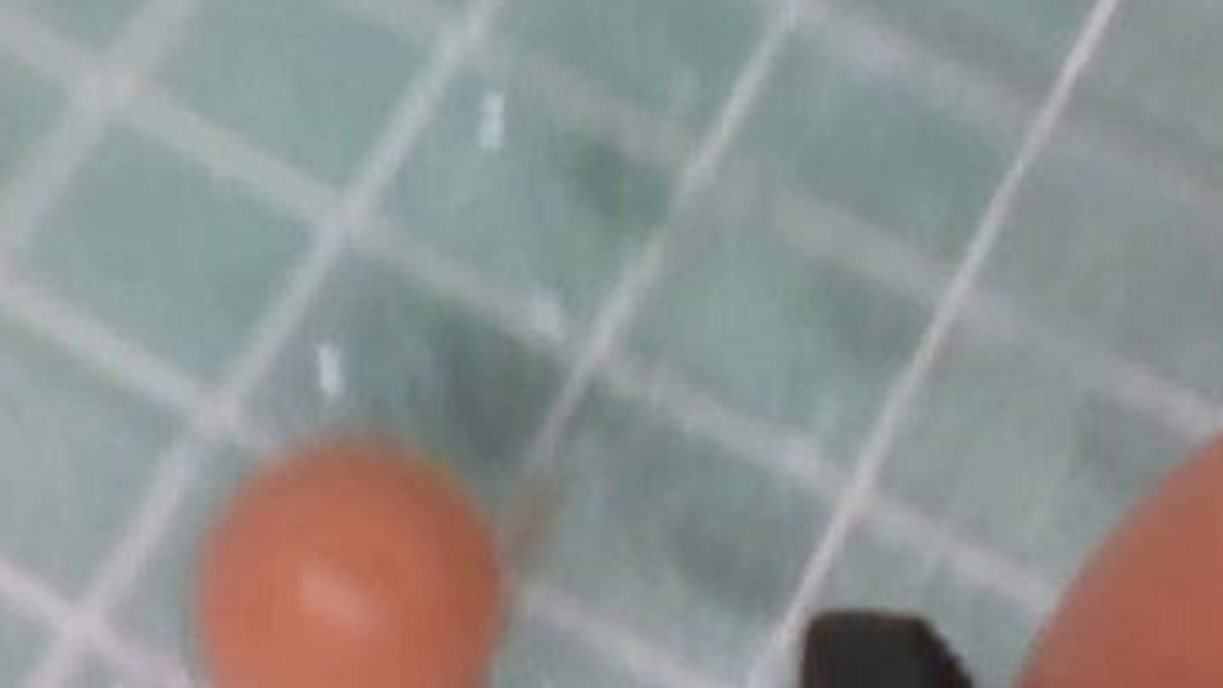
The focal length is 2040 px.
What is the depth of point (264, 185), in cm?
34.8
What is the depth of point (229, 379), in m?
0.335
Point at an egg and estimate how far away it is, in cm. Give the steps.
Position in the image: (349, 587)
Edge pixels: (199, 597), (502, 597)
Apparent size = 502 - 199 = 303 px
True size ~ 4.2 cm
Depth = focal length * true size / apparent size = 2040 * 4.2 / 303 = 28.3 cm
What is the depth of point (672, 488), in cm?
33.2
